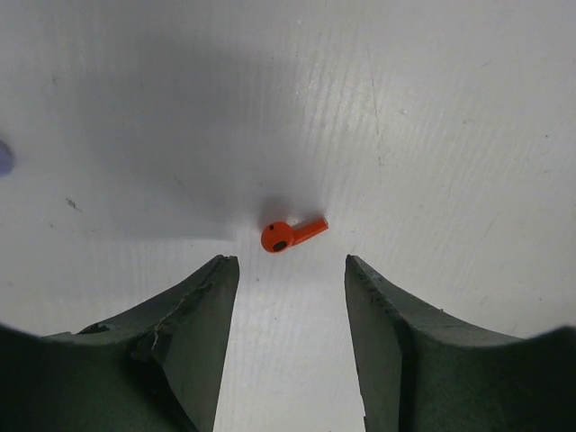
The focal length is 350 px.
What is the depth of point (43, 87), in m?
0.124
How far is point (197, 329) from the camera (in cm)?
9.3
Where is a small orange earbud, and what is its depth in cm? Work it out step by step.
Pixel: (279, 236)
Edges: (262, 243), (323, 218)
Span in the image = sqrt((323 - 262)^2 + (243 - 218)^2) = 66 px
Real span ≈ 3.1 cm
Depth = focal length * real span / span in the image = 350 * 3.1 / 66 = 16.4 cm
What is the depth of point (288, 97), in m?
0.140
